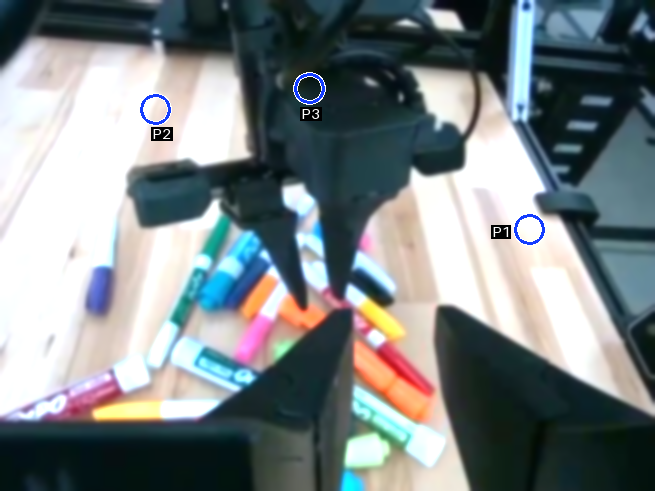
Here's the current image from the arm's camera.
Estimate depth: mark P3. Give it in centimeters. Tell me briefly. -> Maybe 20.2 centimetres.
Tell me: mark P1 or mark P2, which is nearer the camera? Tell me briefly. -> It's mark P1.
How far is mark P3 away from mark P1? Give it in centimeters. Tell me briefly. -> About 29.8 centimetres.
